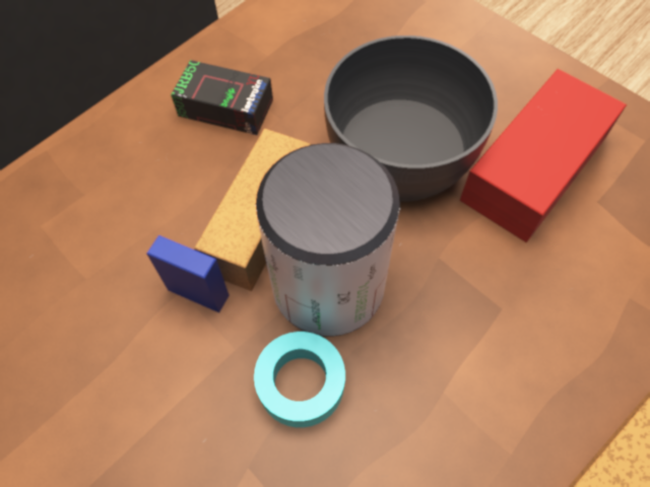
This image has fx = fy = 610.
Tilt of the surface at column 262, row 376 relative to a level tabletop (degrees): 0°
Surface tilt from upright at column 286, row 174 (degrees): 90°
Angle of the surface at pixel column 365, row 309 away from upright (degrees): 0°
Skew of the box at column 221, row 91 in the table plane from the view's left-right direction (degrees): 17°
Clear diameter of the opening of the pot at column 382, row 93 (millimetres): 110 mm
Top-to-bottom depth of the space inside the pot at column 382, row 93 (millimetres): 53 mm
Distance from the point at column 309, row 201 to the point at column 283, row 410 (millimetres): 125 mm
